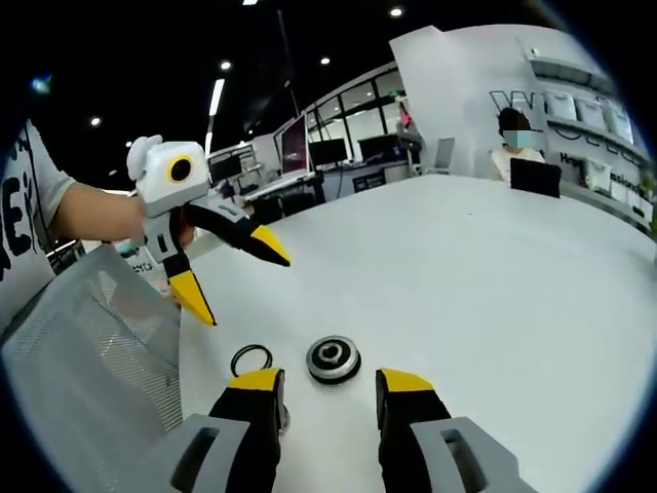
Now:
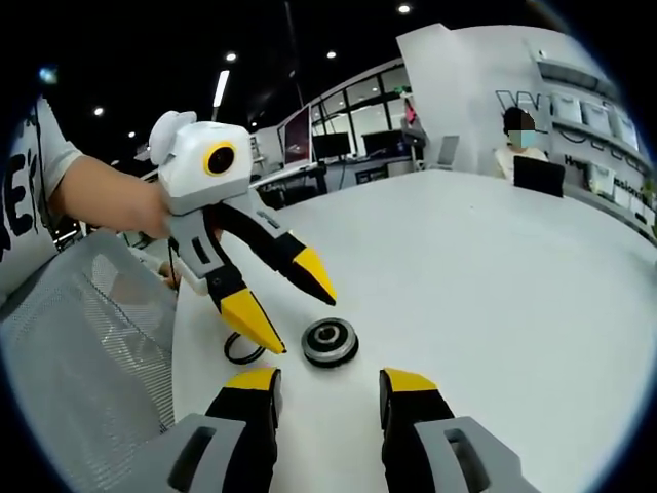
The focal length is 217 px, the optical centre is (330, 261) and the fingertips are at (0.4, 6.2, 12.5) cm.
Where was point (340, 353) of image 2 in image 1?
[344, 370]
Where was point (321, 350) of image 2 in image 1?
[325, 368]
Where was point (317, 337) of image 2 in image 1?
[321, 355]
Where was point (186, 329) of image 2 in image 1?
[192, 345]
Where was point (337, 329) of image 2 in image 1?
[340, 347]
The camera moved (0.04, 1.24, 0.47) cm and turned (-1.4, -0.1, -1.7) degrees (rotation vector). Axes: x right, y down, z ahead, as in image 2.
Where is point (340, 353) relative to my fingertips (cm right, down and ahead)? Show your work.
Match in image 1: (344, 370)
Lens distortion: too large to triangulate
Depth ≈ 14.4 cm
Right of the camera ≈ 0.7 cm
Down from the camera ≈ 6.6 cm
Offset = (right, down, depth) − fingertips = (0.7, 6.6, 14.4) − (0.4, 6.2, 12.5) = (0.3, 0.4, 1.9) cm
Would closing now pinch that exact spot? no
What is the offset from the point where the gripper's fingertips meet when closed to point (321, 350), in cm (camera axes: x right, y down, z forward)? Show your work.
Match in image 1: (325, 368)
Lens distortion: too large to triangulate
Depth ≈ 14.7 cm
Right of the camera ≈ -0.6 cm
Down from the camera ≈ 6.4 cm
Offset = (right, down, depth) − fingertips = (-0.6, 6.4, 14.7) − (0.4, 6.2, 12.5) = (-1.0, 0.2, 2.2) cm
Would closing now pinch that exact spot? no
